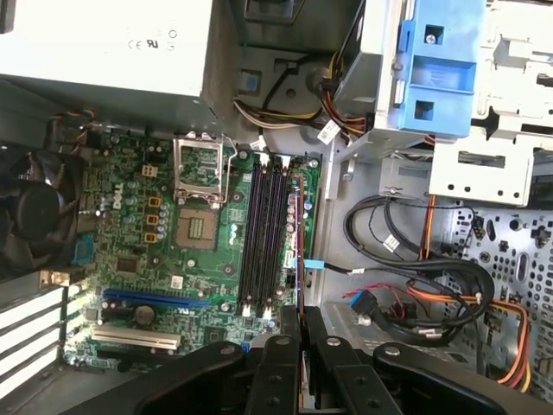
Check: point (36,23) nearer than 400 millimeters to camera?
yes

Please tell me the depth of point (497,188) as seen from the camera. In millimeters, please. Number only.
204

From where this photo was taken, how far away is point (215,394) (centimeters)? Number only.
10

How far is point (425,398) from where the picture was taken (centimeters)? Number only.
9

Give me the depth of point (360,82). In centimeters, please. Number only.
25

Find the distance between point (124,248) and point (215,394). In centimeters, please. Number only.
29

